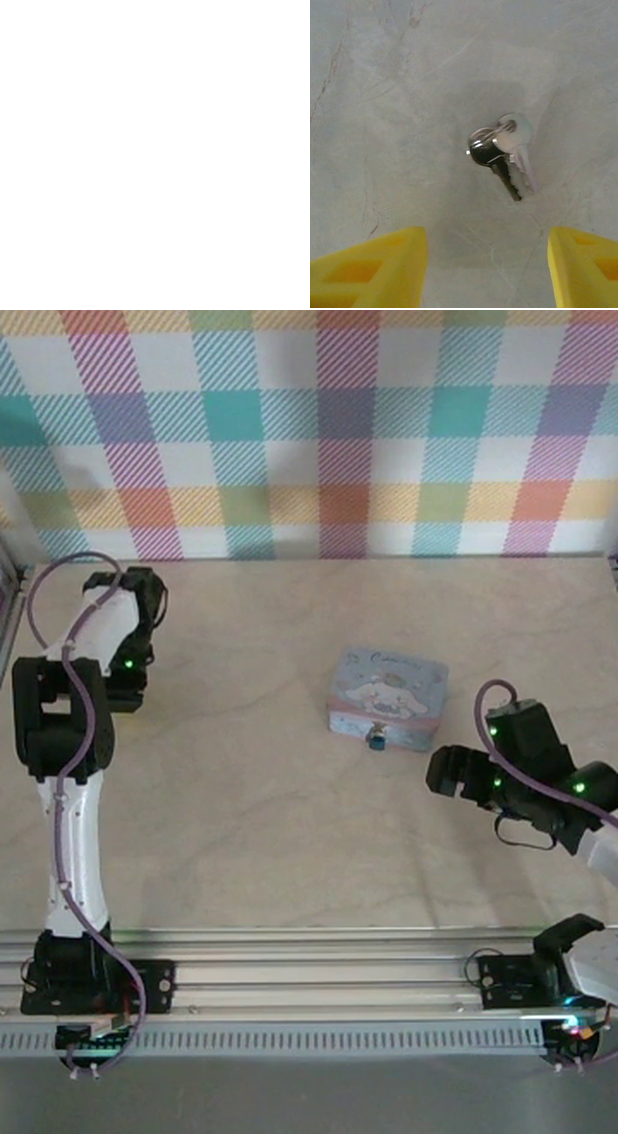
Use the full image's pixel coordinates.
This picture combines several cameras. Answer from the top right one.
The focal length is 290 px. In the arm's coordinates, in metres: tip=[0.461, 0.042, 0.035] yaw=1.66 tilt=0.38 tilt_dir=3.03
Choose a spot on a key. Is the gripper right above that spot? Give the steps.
Key: at (505, 148)
Where the gripper would land: (483, 223)
Error right in the image ≈ 0.009 m
Error up in the image ≈ 0.028 m
Image right, in the arm's axes = (cos(yaw), sin(yaw)) = (cos(1.66), sin(1.66)) = (-0.089, 0.996)
Image up, in the arm's axes = (-sin(yaw), cos(yaw)) = (-0.996, -0.089)
Move = error right · image right + error up · image up = 0.009 · (-0.089, 0.996) + 0.028 · (-0.996, -0.089) = (-0.029, 0.006) m
Goal = tip + move = (0.461, 0.042) + (-0.029, 0.006) = (0.432, 0.048) m
Distance to move = √((-0.029)² + 0.006²) = 0.030 m
Lined up (within 0.02 m)? 0.030 ≥ 0.02, so no
